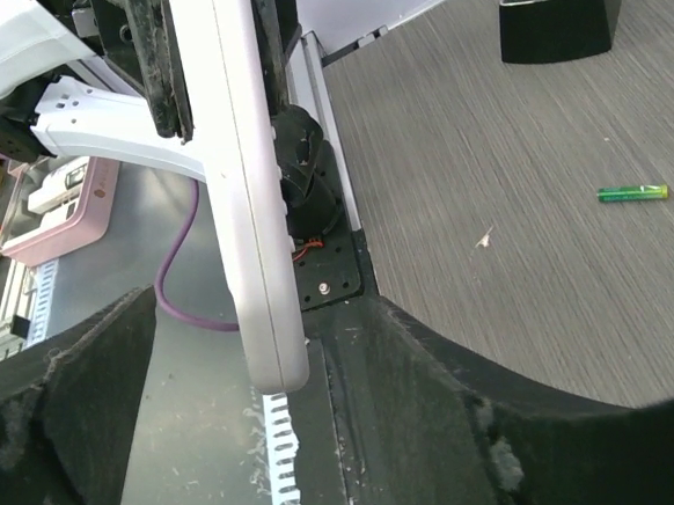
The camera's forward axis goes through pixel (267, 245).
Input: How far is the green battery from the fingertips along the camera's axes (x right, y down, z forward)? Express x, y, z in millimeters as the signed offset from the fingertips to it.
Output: (280, -57, 221)
